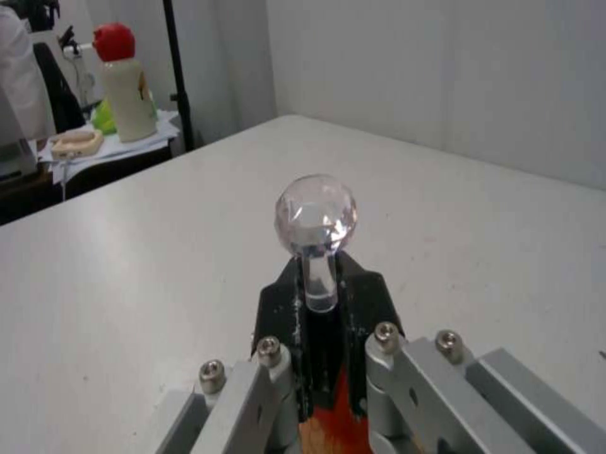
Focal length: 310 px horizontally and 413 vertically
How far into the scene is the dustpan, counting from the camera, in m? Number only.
Can't see any dustpan.
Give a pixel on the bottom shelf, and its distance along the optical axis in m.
No bottom shelf in this image.
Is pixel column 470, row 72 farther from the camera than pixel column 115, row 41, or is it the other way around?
pixel column 115, row 41
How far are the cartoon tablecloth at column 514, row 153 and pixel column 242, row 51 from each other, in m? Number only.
Not in the image.
